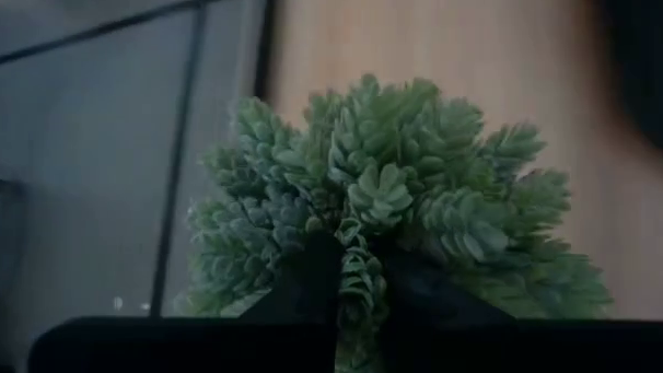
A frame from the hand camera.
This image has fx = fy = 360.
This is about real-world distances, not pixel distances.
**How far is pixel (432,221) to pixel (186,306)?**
Approx. 7.7 centimeters

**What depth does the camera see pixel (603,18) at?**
Approx. 25.0 centimeters

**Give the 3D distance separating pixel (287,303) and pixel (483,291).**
Approx. 5.5 centimeters

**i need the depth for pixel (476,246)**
Approx. 8.8 centimeters

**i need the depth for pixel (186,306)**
Approx. 10.7 centimeters

